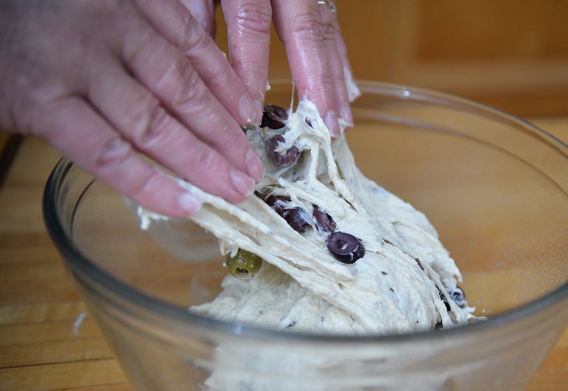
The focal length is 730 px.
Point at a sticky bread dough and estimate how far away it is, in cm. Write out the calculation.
Location: (307, 255)
Edges: (180, 182), (475, 318)
Span in pixels = sqrt((475 - 180)**2 + (318 - 182)**2) = 325 px
Physical span ~ 14.3 cm
Distance = focal length * physical span / span in pixels = 730 * 14.3 / 325 = 32.1 cm
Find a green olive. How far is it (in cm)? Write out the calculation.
Location: (243, 264)
Edges: (225, 263), (262, 265)
Span in pixels = sqrt((262 - 225)**2 + (265 - 263)**2) = 37 px
Physical span ~ 1.6 cm
Distance = focal length * physical span / span in pixels = 730 * 1.6 / 37 = 31.6 cm
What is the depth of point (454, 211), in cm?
40.7
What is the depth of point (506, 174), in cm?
38.8
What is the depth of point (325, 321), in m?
0.300
